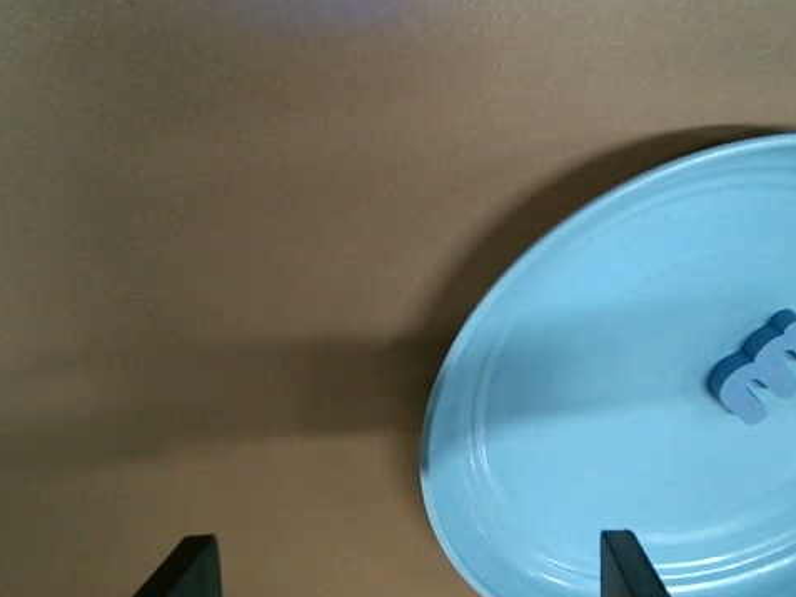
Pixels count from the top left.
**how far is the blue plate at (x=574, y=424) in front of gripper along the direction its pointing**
Estimated 5.2 cm.

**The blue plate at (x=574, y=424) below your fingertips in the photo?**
No.

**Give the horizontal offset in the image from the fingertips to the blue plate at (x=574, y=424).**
5.1 cm to the right to line up with the blue plate at (x=574, y=424).

